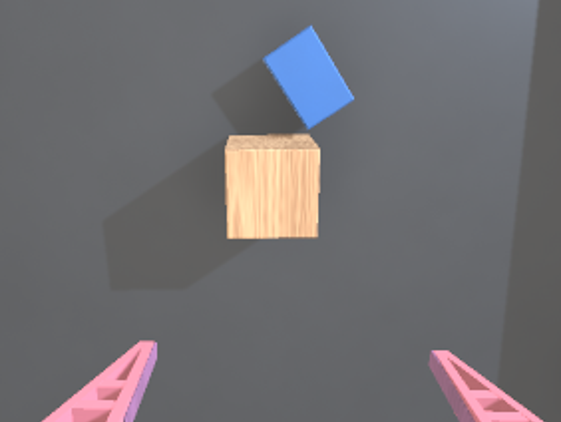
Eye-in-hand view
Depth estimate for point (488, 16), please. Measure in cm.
22.4 cm.

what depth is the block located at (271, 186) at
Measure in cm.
20.1 cm.

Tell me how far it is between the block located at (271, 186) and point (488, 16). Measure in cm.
14.9 cm.

